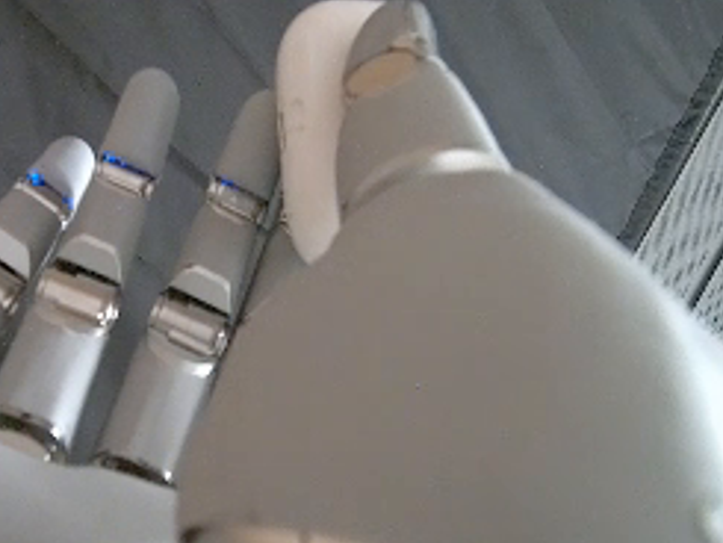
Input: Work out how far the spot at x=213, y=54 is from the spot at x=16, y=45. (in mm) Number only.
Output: 168
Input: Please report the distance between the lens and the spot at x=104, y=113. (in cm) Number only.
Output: 51
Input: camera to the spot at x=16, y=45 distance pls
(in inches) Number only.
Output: 18
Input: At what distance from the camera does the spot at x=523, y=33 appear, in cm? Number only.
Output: 78
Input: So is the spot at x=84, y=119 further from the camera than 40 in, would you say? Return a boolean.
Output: false
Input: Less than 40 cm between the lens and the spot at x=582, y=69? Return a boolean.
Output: false
